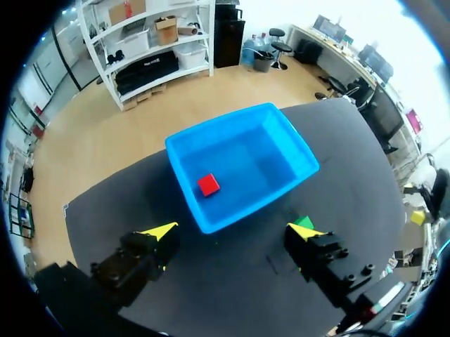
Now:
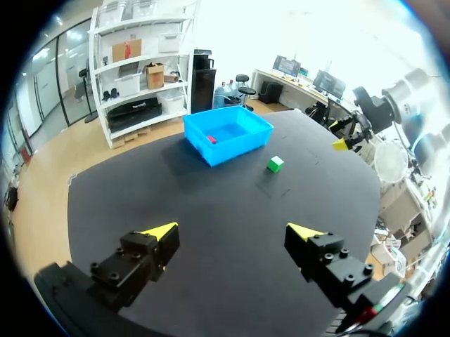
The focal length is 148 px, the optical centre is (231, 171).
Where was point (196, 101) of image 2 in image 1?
[220, 55]
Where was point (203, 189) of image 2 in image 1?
[197, 261]
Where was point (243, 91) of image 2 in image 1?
[277, 47]
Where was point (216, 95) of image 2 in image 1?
[245, 49]
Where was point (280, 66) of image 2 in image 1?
[322, 27]
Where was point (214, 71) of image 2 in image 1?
[242, 22]
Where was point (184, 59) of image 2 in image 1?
[205, 9]
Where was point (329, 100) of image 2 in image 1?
[374, 82]
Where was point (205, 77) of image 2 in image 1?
[231, 29]
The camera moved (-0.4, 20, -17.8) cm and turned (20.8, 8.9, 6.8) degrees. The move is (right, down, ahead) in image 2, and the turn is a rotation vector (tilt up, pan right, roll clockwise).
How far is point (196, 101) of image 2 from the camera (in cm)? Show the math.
In image 1: (220, 55)
Lens distortion: too large to triangulate
Depth by eye ≈ 188.9 cm
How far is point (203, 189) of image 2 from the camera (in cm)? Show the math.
In image 1: (197, 261)
Lens distortion: too large to triangulate
Depth by eye ≈ 32.3 cm
